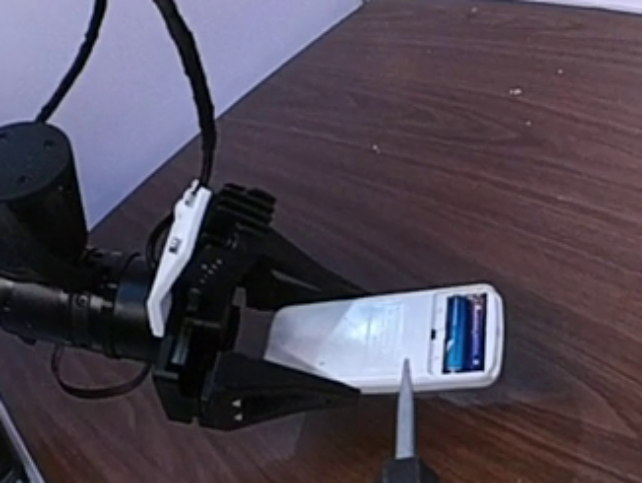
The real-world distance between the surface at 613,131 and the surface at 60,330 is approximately 42.8 cm.
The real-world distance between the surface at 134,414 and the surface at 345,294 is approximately 23.1 cm.
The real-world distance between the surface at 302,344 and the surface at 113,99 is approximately 54.1 cm.
